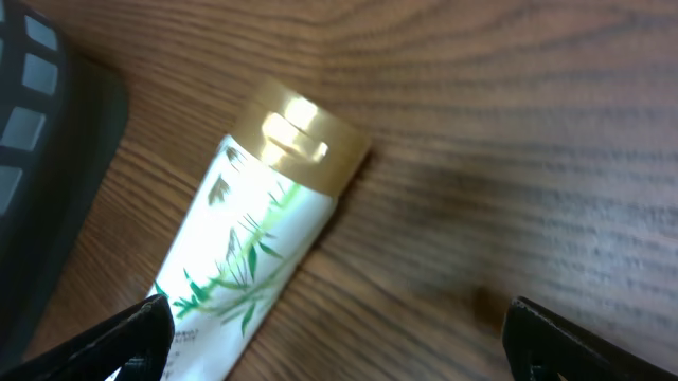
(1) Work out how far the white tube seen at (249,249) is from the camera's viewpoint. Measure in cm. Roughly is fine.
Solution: 12
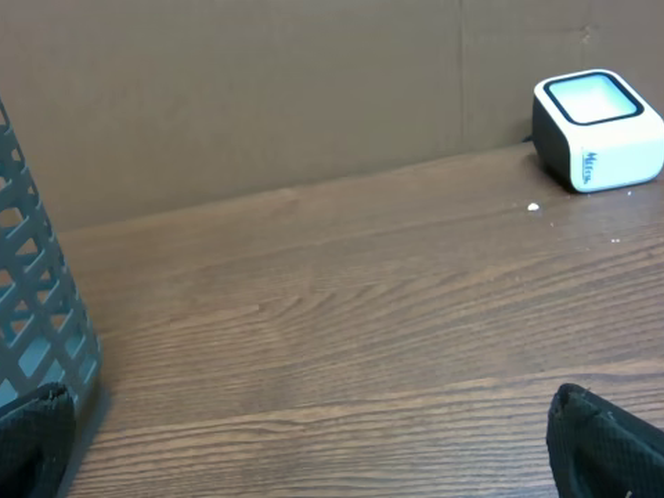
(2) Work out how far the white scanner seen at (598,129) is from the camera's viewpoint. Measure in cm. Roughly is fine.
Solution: 45
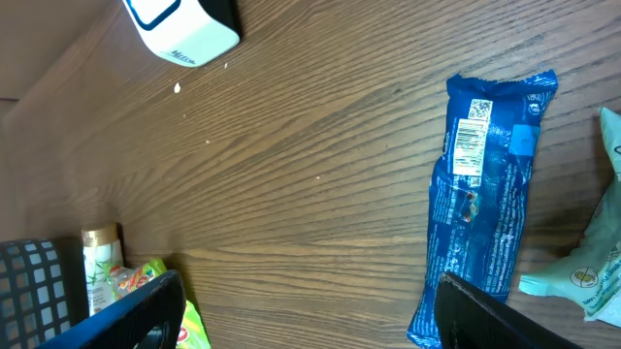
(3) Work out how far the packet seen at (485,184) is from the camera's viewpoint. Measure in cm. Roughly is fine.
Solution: 19
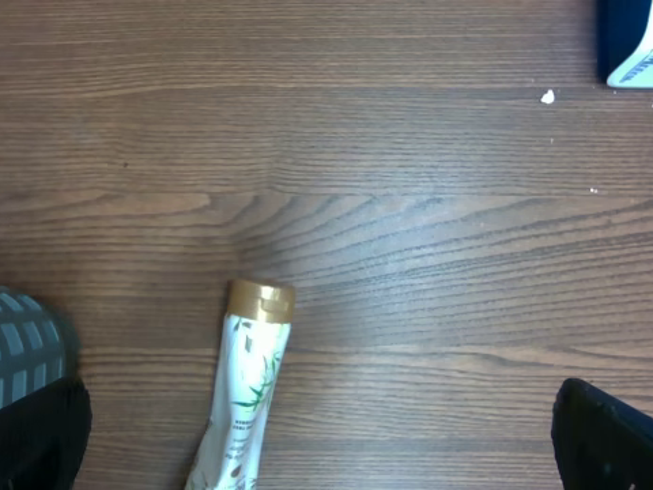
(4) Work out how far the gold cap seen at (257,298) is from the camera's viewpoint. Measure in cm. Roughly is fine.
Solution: 30
